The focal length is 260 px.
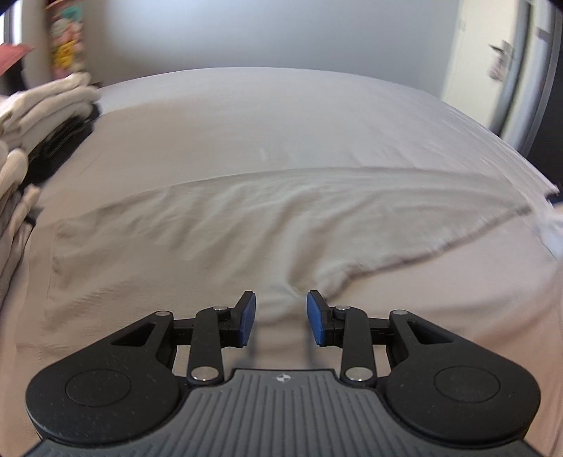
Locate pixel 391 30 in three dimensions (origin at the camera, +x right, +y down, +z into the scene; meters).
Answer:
(0.817, -1.559, 1.404)

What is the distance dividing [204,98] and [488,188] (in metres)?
0.678

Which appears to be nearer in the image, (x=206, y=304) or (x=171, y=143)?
(x=206, y=304)

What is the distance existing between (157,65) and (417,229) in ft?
6.387

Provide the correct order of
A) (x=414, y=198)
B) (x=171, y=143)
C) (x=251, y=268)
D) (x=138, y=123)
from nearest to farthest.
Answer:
(x=251, y=268), (x=414, y=198), (x=171, y=143), (x=138, y=123)

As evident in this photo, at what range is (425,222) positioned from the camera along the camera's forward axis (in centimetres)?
29.4

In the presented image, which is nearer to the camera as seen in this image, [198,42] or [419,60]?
[198,42]

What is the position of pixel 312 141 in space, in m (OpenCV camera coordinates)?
(0.050, -0.160, 0.421)

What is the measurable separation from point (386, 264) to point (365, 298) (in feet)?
0.158

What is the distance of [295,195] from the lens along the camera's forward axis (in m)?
0.306

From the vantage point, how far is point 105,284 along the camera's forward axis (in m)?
0.191

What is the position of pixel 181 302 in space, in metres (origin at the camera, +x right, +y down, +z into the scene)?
(-0.081, 0.052, 0.193)

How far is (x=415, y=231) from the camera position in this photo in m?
0.280

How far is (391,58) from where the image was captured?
1.569 metres

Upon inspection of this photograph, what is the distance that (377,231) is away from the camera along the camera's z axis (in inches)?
10.79

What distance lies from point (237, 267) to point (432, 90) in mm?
2438

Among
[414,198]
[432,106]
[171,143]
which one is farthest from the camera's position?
[432,106]

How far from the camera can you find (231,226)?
0.855 feet

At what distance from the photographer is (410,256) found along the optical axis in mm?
251

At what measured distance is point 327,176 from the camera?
13.49 inches

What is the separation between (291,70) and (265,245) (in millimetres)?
977

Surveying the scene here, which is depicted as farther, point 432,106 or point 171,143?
point 432,106

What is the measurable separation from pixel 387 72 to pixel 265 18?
1.014m
